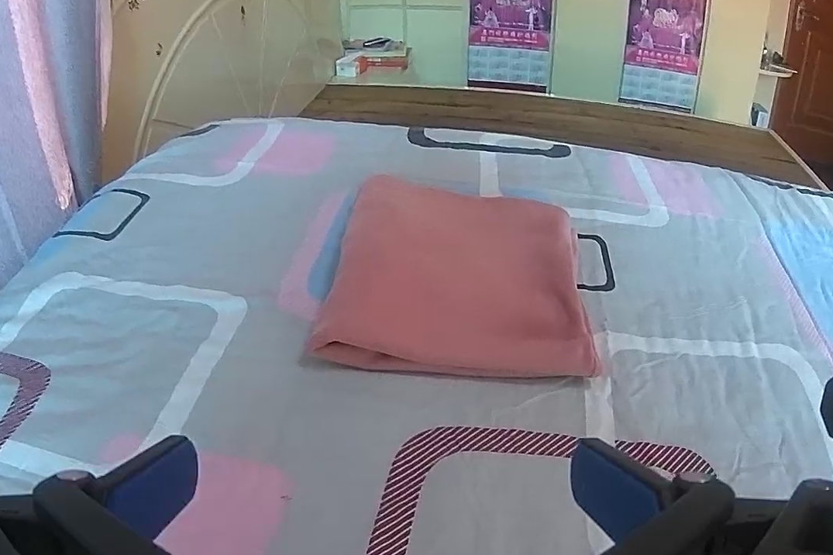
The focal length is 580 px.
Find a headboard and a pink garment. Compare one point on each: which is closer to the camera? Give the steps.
Headboard: pixel (215, 28), depth ~ 135.7 cm
Pink garment: pixel (454, 280), depth ~ 55.7 cm
Depths: 55.7 < 135.7
Closer: pink garment
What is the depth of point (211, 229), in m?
0.685
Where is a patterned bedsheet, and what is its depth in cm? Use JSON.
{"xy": [105, 339], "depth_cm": 53.7}
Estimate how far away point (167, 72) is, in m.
1.187
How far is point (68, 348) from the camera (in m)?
0.523
